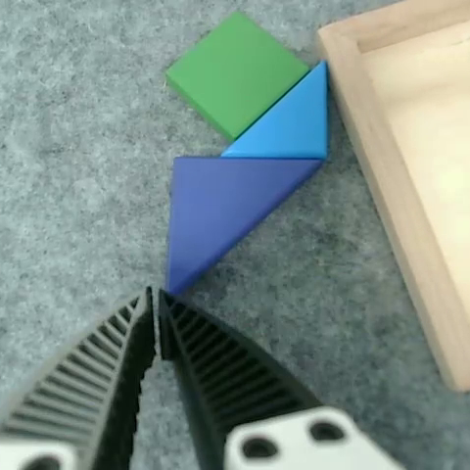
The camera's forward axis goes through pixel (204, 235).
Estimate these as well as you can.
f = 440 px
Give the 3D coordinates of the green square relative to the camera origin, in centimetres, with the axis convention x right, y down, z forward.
1.2, -5.5, 14.9
